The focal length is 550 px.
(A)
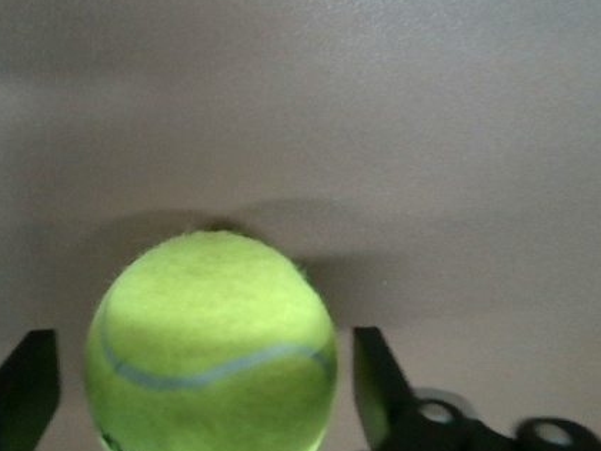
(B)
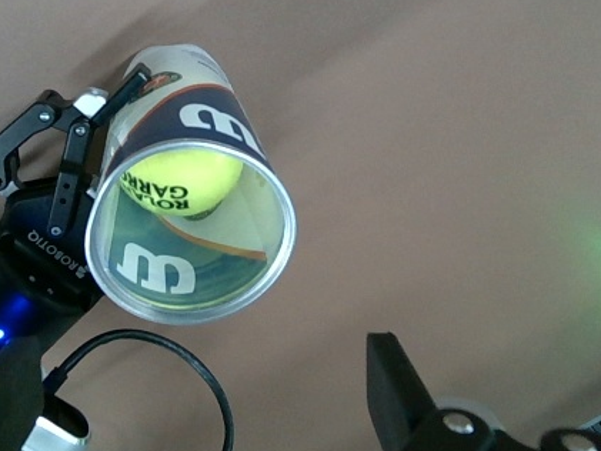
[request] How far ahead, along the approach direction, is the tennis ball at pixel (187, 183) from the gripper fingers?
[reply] roughly 3.5 inches
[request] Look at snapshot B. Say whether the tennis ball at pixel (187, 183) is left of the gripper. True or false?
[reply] true
